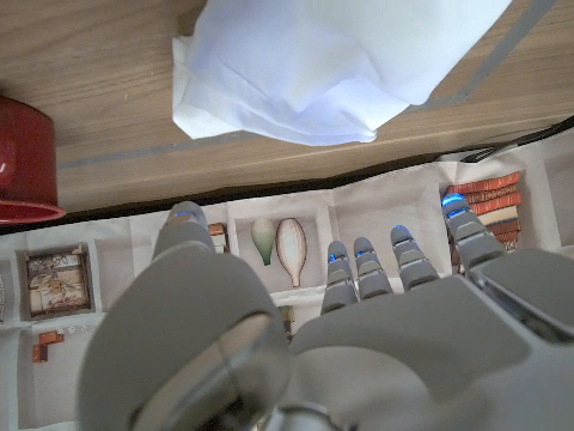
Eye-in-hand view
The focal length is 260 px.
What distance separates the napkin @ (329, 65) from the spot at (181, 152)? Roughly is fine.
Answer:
25 centimeters
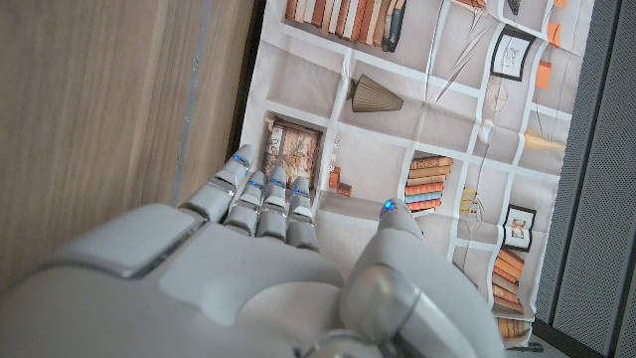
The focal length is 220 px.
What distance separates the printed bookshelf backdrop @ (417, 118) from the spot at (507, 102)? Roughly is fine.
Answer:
25 centimeters
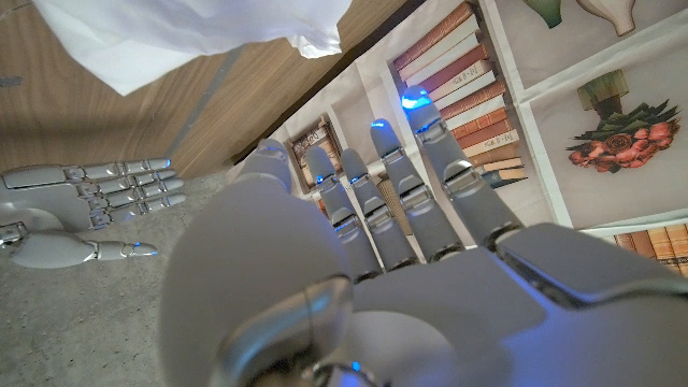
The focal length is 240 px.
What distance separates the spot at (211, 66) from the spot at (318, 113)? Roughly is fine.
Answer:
24 centimeters
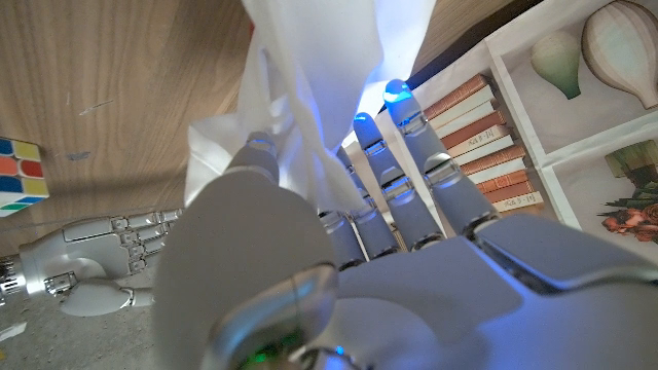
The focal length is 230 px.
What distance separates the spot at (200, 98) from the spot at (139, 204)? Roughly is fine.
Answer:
37 centimeters
